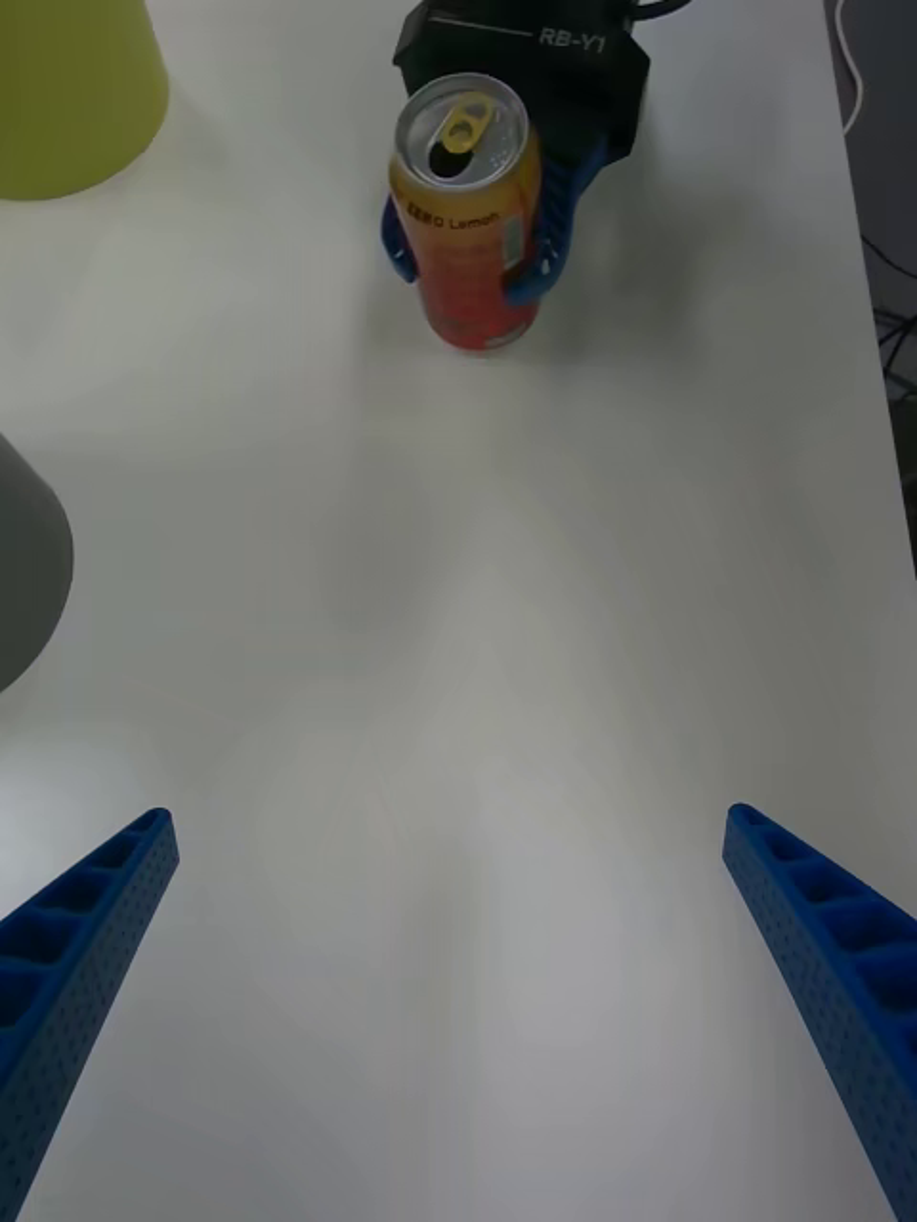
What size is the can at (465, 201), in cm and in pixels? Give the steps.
Real span ~ 12.4 cm
Edge pixels: (465, 73), (465, 348)
Span in the image = 348 - 73 = 275 px
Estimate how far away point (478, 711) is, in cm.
35.0
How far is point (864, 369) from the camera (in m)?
0.385
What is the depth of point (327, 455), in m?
0.387
